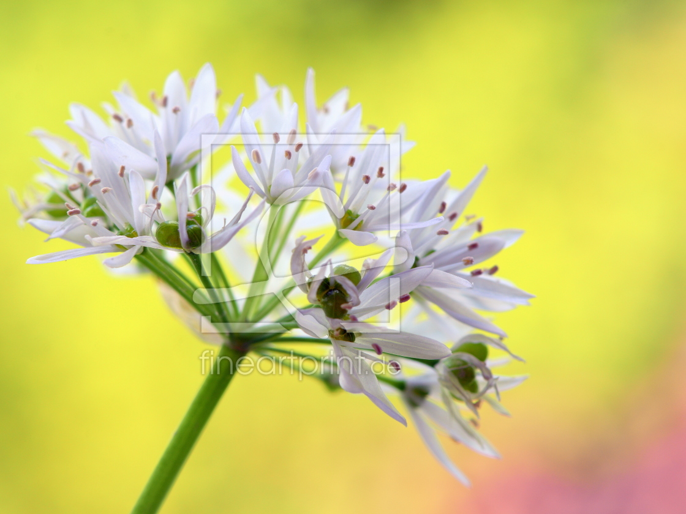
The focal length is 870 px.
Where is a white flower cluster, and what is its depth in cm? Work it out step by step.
Location: (268, 253)
Edges: (37, 130), (516, 357)
Apparent span = sqrt((516 - 37)**2 + (357 - 130)**2) = 530 px
Real span ~ 5.1 cm
Distance from the camera = focal length * real span / apparent span = 870 * 5.1 / 530 = 8.4 cm
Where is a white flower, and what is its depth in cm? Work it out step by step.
Location: (459, 257)
Edges: (427, 189), (496, 333)
Apparent span = sqrt((496 - 427)**2 + (333 - 189)**2) = 160 px
Real span ~ 1.5 cm
Distance from the camera = focal length * real span / apparent span = 870 * 1.5 / 160 = 8.2 cm
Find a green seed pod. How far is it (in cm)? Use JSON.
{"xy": [173, 235], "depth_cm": 7.6}
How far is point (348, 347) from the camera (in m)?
0.076
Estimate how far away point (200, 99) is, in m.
0.089
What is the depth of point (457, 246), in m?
0.083
